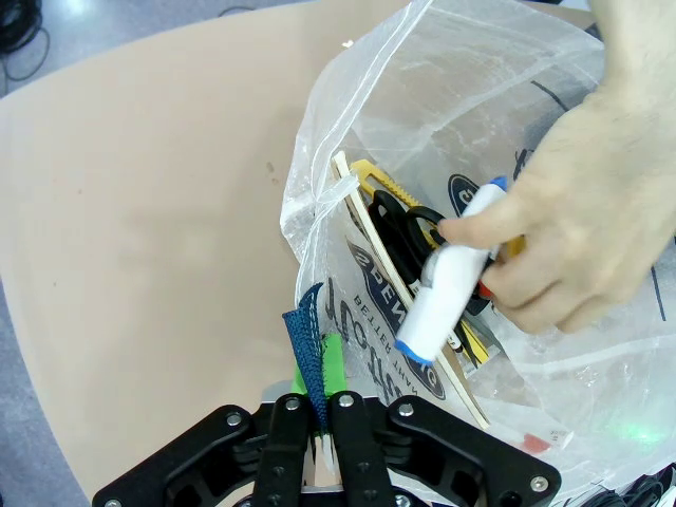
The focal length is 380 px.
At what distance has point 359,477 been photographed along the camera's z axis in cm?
7.5

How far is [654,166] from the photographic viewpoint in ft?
0.41

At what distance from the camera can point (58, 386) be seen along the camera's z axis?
31.5cm

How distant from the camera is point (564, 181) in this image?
0.15 metres

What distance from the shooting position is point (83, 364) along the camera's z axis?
12.62 inches

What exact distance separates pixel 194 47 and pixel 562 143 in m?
0.34

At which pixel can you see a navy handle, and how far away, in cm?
[307,338], 12.4 cm

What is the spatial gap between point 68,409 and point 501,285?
42.3 cm

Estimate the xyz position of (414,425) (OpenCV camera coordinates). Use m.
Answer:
(0.021, 0.045, 0.095)

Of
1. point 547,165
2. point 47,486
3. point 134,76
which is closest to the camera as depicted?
point 547,165

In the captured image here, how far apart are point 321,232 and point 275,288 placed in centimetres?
22.5

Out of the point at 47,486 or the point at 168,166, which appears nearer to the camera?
the point at 168,166

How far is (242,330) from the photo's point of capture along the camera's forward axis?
34.5cm

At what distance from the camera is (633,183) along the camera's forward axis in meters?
0.13

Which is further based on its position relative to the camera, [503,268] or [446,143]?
[446,143]

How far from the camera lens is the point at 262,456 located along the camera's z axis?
3.23 inches

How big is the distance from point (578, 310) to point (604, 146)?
82 mm

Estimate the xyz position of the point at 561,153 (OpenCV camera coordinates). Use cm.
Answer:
(9.9, -4.7, 14.6)
